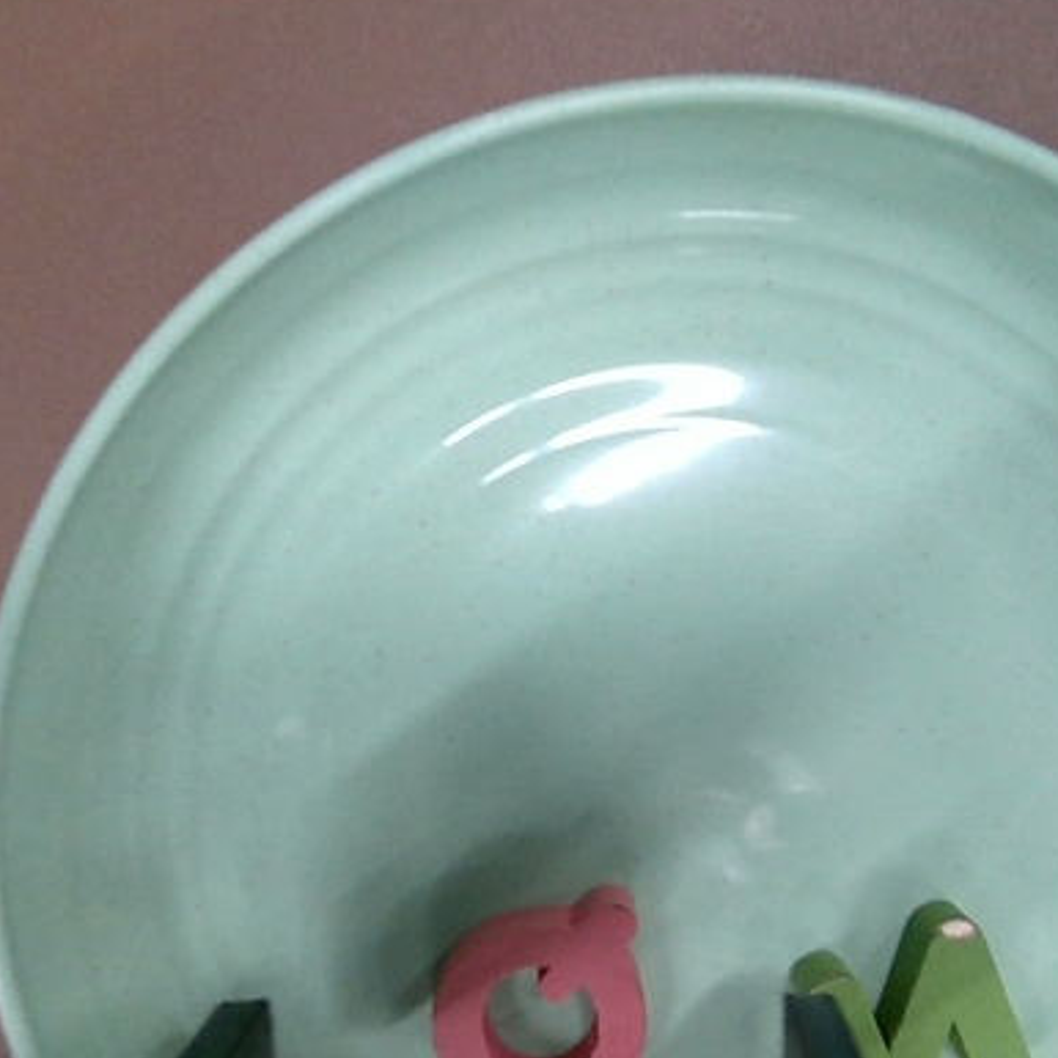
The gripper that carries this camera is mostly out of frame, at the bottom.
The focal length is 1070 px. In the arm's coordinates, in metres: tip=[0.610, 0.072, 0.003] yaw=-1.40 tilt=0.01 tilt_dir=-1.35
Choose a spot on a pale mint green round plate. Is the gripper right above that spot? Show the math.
Pale mint green round plate: at (746, 501)
Spot straight below the gripper: (527, 1028)
Offset right in the picture ≈ 0.034 m
Offset up in the picture ≈ 0.080 m
Picture right, in the arm's axes = (cos(yaw), sin(yaw)) = (cos(-1.40), sin(-1.40)) = (0.170, -0.985)
Picture up, in the arm's axes = (-sin(yaw), cos(yaw)) = (0.985, 0.170)
Move = offset right · picture right + offset up · picture up = 0.034 · (0.170, -0.985) + 0.080 · (0.985, 0.170) = (0.085, -0.020) m
Goal = tip + move = (0.610, 0.072) + (0.085, -0.020) = (0.695, 0.052) m
Length of the move = √(0.085² + (-0.020)²) = 0.087 m
Lined up (within 0.02 m)? 0.087 ≥ 0.02, so no
